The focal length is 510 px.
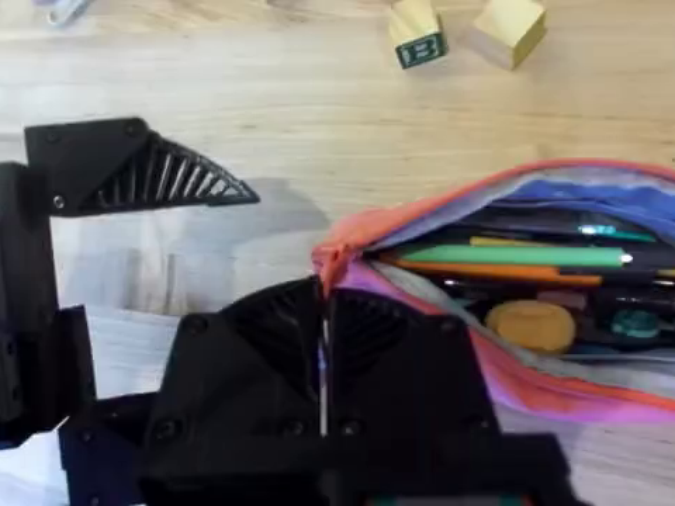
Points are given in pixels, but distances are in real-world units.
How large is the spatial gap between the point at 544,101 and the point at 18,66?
454mm

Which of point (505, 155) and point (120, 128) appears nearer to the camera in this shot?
point (120, 128)

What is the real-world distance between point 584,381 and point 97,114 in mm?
405

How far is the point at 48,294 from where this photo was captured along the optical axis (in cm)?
23.0

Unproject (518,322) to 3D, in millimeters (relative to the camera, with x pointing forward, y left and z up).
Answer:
(268, -92, -36)

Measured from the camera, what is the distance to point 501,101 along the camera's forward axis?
327 millimetres

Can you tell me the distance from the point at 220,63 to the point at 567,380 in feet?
1.065

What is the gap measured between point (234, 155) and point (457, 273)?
0.638 ft

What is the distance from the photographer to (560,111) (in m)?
0.316

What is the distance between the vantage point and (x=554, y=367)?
0.251 metres

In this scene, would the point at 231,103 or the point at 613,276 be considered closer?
the point at 613,276

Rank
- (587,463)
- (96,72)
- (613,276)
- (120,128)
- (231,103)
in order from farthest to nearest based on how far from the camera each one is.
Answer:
(96,72), (231,103), (587,463), (613,276), (120,128)

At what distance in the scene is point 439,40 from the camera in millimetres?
323

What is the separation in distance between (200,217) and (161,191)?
0.143 meters

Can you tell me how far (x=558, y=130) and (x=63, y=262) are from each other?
0.376 m

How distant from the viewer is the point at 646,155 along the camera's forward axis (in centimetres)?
29.9

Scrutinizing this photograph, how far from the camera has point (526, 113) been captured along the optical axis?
322 mm

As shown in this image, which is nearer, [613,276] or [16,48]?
[613,276]

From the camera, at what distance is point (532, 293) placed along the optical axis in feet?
0.888

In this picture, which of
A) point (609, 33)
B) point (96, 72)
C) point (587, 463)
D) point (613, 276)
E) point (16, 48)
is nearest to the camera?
point (613, 276)

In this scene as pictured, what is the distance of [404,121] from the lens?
1.129 ft

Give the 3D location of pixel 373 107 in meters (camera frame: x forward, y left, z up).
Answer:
(0.352, -0.024, 0.100)

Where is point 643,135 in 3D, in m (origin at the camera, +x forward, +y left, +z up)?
(0.301, -0.175, 0.068)
